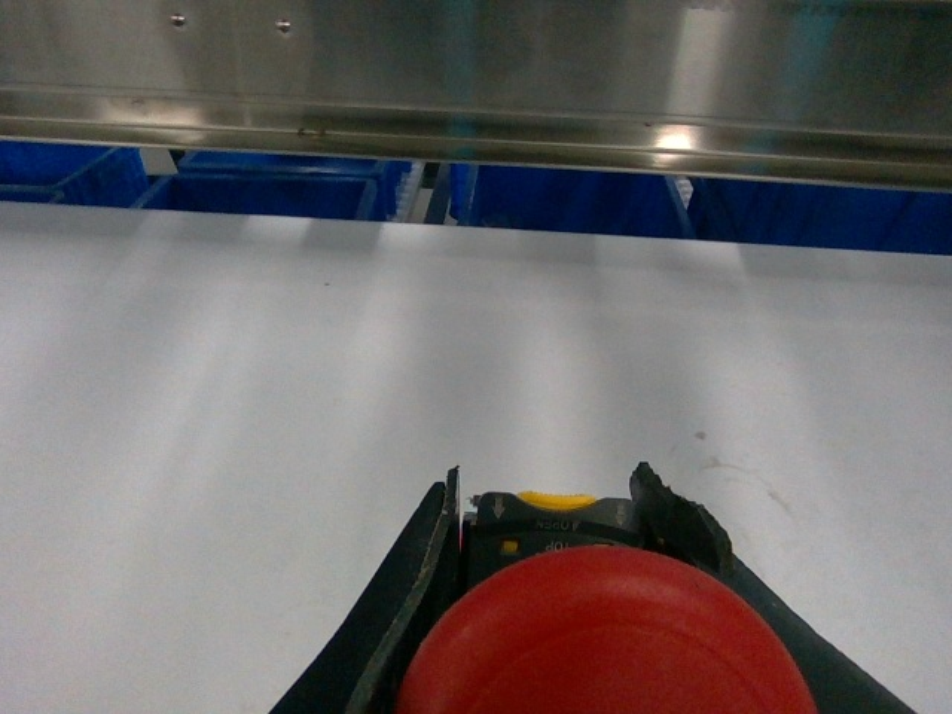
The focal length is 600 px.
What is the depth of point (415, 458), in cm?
32.7
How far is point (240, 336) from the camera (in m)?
0.381
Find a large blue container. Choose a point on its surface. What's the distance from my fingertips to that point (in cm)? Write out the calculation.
Where the fingertips would meet: at (541, 507), depth ~ 10.0 cm
Large blue container: at (316, 201), depth ~ 98.9 cm
Ahead = object depth - fingertip depth = 98.9 - 10.0 = 88.9 cm
Right of the fingertips ~ -29.3 cm
Down from the fingertips ~ -30.2 cm
Distance = sqrt(ahead**2 + right**2 + down**2) = sqrt(88.9**2 + (-29.3)**2 + (-30.2)**2) = 98.4 cm
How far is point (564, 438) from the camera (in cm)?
33.9
